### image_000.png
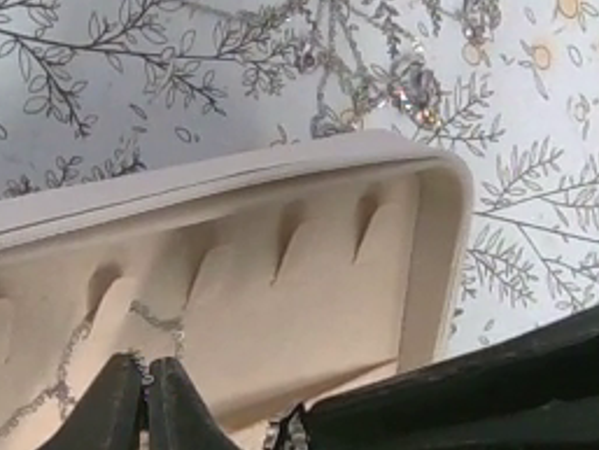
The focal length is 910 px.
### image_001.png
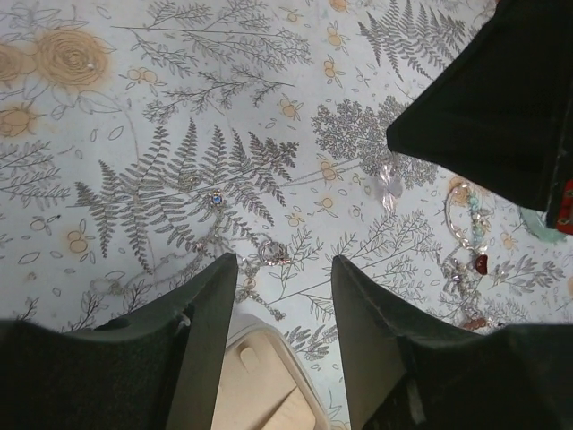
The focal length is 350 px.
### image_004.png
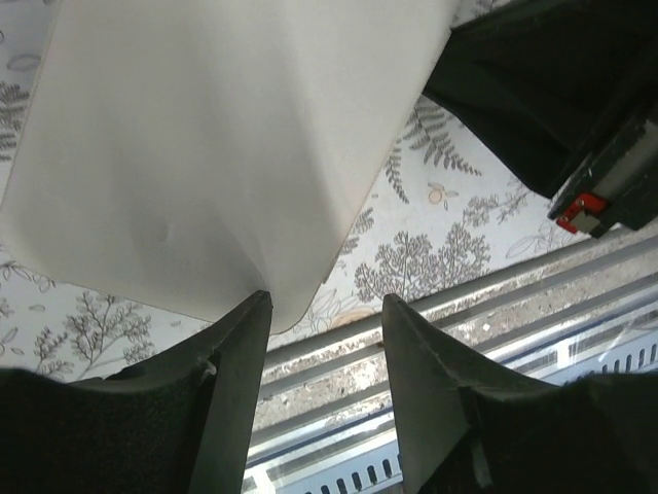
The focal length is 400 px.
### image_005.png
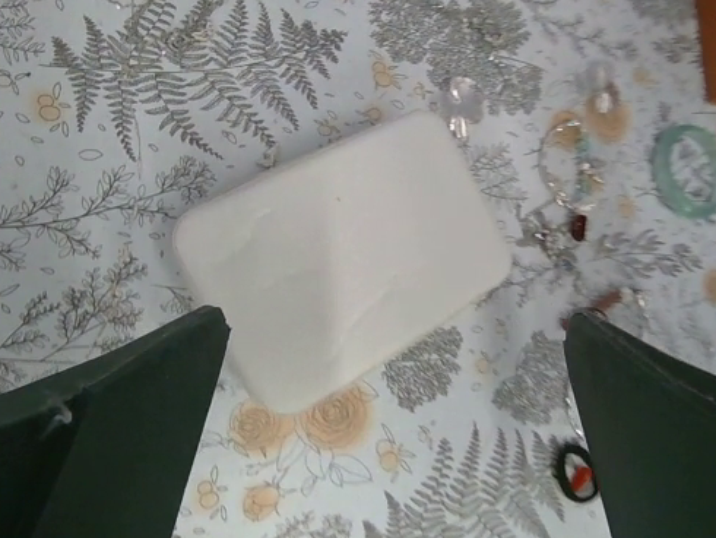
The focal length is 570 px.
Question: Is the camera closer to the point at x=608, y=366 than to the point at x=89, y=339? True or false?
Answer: True

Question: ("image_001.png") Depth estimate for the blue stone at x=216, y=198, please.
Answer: 24.0 centimeters

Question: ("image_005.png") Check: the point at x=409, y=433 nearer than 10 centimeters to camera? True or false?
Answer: False

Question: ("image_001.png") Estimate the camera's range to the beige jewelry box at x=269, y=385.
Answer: 19.3 centimeters

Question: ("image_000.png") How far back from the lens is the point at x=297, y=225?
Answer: 19.8 centimeters

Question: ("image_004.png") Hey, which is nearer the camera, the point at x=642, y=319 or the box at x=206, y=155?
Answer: The box at x=206, y=155

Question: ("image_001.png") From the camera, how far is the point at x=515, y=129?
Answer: 11.9 centimeters

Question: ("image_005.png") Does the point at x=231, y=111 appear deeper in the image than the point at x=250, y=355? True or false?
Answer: True

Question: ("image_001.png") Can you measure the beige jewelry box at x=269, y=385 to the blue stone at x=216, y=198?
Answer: 12.3 centimeters

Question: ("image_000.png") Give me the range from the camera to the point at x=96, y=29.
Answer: 21.7 centimeters

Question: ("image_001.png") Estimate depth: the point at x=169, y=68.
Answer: 24.9 centimeters

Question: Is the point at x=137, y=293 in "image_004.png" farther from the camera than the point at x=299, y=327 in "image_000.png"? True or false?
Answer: False

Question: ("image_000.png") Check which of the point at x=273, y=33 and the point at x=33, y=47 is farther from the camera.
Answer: The point at x=273, y=33

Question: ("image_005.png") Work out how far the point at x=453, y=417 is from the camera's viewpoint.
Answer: 34.0 centimeters

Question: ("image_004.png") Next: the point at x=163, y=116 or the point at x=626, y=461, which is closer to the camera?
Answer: The point at x=626, y=461

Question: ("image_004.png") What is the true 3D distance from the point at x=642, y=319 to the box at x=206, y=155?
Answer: 32.1 centimeters

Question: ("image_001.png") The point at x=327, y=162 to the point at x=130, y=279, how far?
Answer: 16.8 centimeters

